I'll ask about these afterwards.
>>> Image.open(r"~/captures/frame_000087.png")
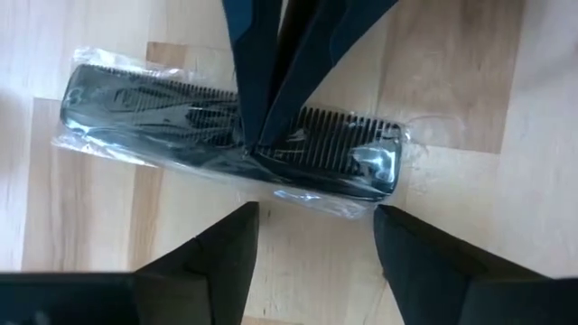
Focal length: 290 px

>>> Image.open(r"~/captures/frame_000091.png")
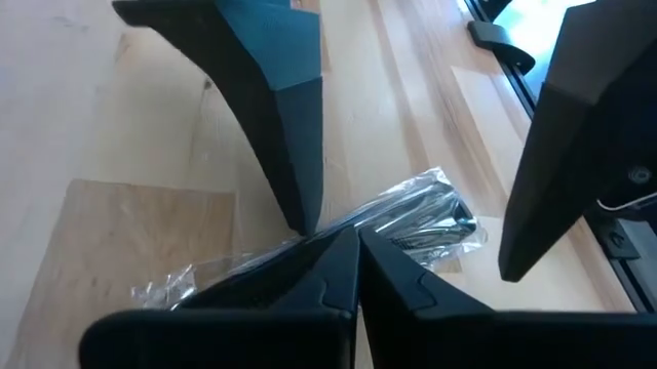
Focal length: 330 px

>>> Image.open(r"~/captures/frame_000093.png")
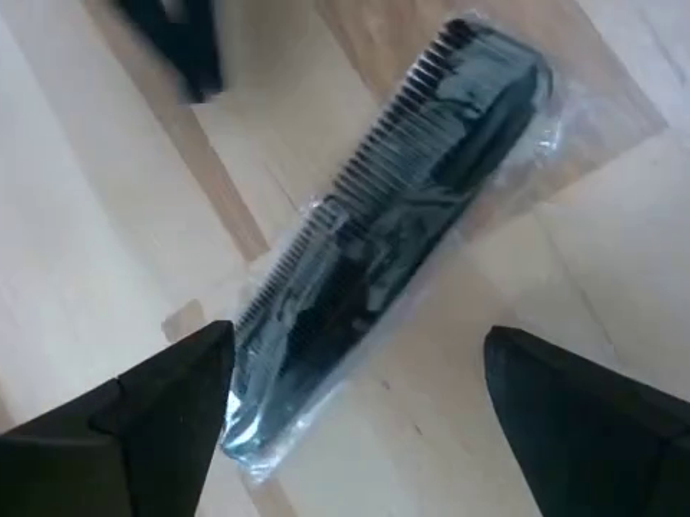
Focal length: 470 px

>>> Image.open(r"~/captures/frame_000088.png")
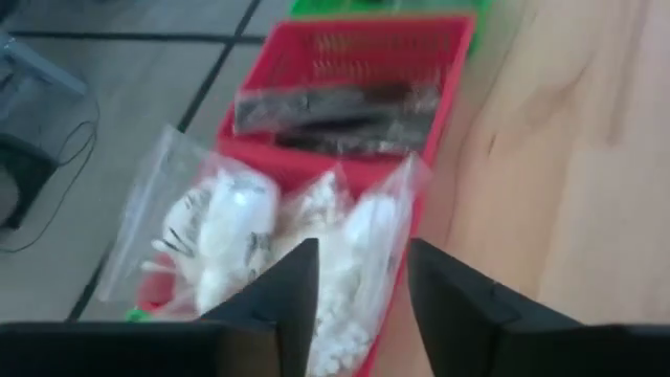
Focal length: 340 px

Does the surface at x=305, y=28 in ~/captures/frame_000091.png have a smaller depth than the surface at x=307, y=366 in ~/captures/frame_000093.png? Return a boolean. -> True
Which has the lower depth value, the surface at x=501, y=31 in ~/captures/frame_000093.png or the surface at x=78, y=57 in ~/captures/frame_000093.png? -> The surface at x=501, y=31 in ~/captures/frame_000093.png
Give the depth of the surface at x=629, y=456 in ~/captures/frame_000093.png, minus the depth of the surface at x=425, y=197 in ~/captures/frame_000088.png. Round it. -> -16 centimeters
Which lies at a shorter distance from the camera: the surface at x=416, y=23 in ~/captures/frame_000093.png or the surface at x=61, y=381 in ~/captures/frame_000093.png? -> The surface at x=416, y=23 in ~/captures/frame_000093.png
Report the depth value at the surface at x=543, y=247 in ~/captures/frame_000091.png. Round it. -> 9 centimeters
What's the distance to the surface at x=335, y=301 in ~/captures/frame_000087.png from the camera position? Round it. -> 11 centimeters
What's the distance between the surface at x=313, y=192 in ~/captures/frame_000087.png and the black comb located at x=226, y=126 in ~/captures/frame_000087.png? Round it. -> 4 centimeters
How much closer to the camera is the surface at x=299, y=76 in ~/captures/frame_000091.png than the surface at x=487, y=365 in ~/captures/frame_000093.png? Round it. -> 2 centimeters
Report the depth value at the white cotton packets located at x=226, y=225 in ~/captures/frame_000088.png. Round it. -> 17 centimeters
